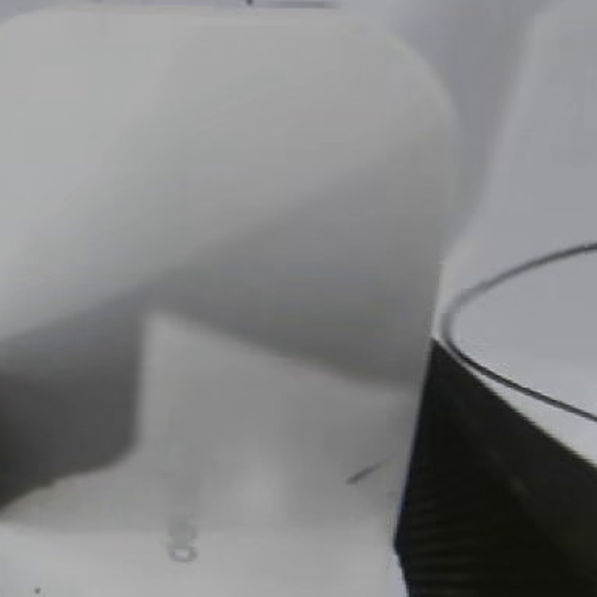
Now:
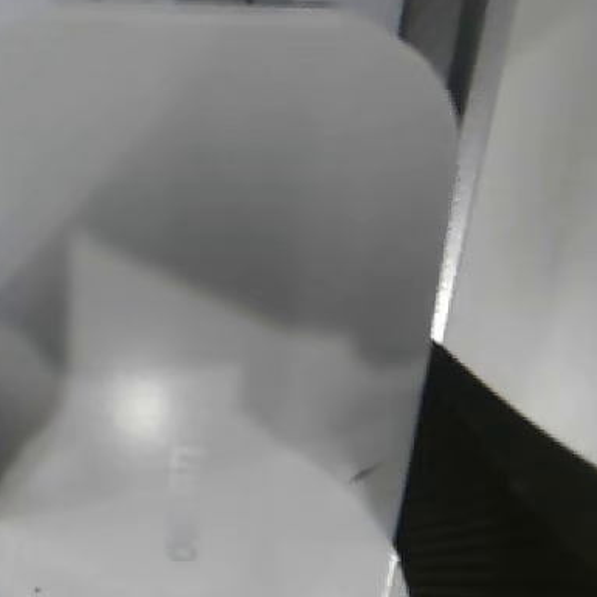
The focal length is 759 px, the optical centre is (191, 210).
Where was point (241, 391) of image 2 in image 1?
out of view
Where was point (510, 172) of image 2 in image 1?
out of view
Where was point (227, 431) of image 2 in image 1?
out of view
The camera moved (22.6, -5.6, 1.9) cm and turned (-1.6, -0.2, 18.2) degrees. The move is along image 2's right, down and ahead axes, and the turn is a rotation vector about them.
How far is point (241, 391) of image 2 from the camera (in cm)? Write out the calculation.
In image 1: out of view, so can't triangulate
Depth by eye ≈ 9.7 cm
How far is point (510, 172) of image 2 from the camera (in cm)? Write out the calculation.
In image 1: out of view, so can't triangulate
Depth by eye ≈ 14.3 cm
